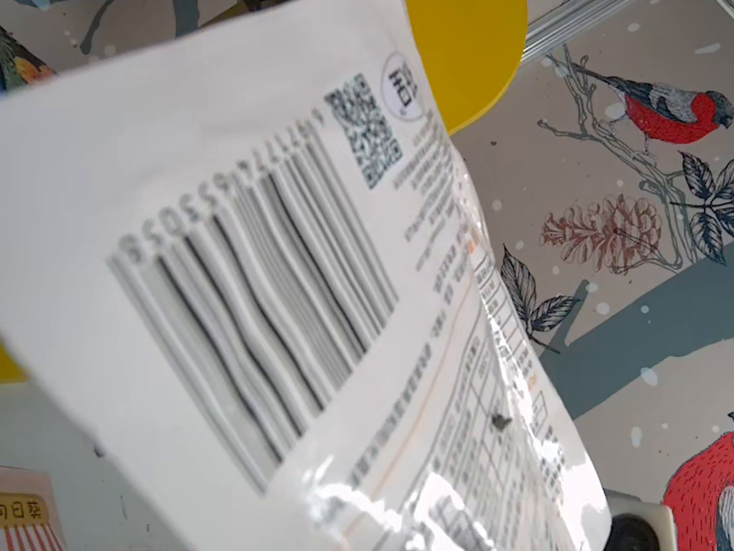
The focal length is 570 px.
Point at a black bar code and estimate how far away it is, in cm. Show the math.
Position in the image: (254, 278)
Edges: (203, 185), (335, 394)
Apparent size = √((335 − 203)² + (394 − 185)²) = 247 px
Physical size ≈ 2.9 cm
Distance from the camera = focal length × physical size ÷ apparent size = 570 × 2.9 ÷ 247 = 6.7 cm
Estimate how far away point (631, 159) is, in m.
0.845
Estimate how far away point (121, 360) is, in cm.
5.1
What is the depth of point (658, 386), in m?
0.756
